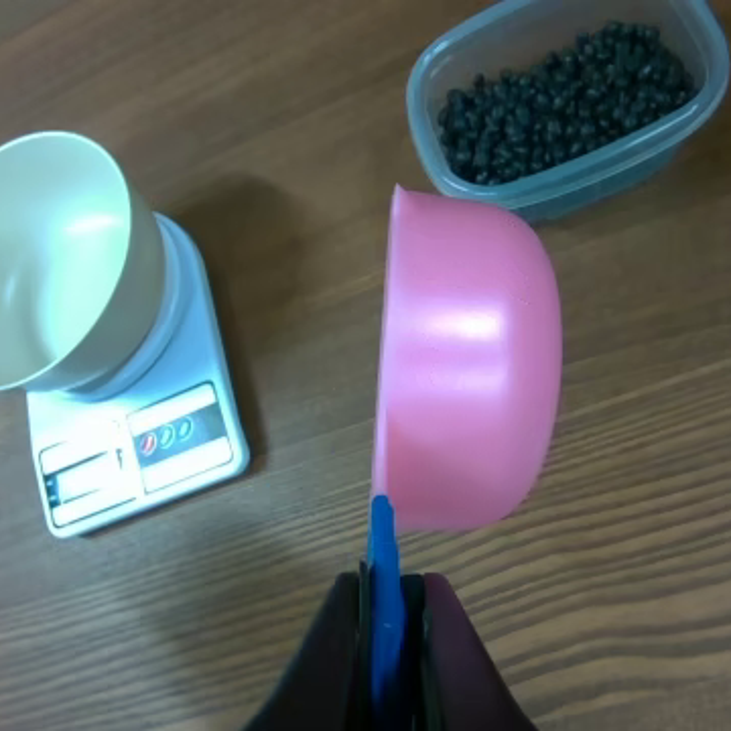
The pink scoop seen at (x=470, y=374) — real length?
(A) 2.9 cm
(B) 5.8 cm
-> B
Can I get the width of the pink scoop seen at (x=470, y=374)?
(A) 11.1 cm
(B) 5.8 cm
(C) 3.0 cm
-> C
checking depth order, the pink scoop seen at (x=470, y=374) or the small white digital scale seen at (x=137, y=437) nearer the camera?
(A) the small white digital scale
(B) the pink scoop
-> B
